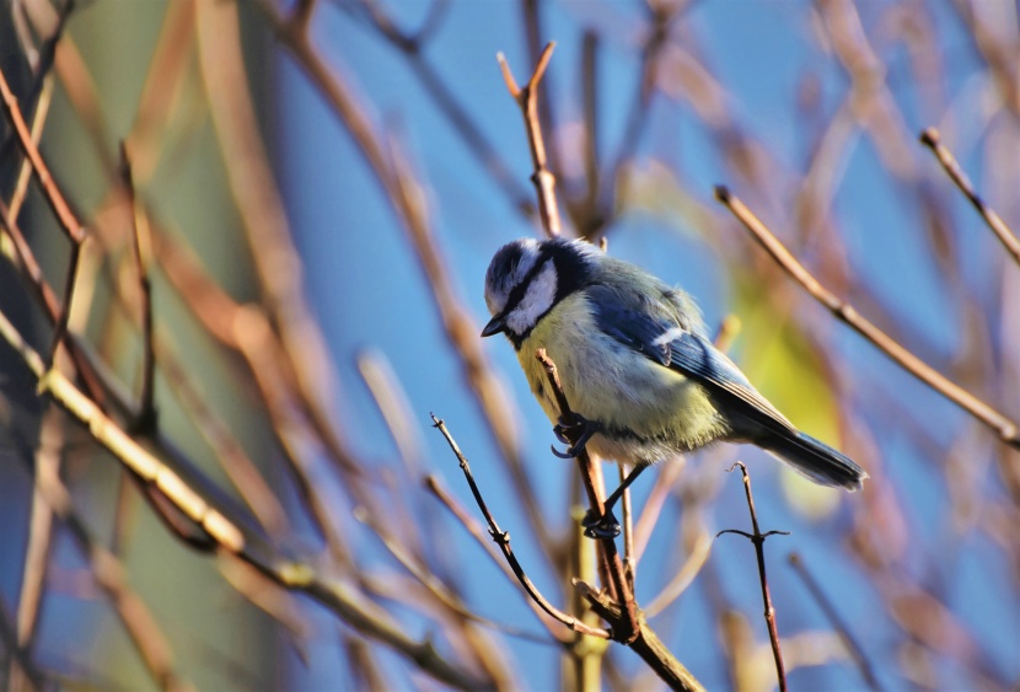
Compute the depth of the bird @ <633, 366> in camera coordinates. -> 42.9cm
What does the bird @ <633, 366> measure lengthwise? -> 11.4cm
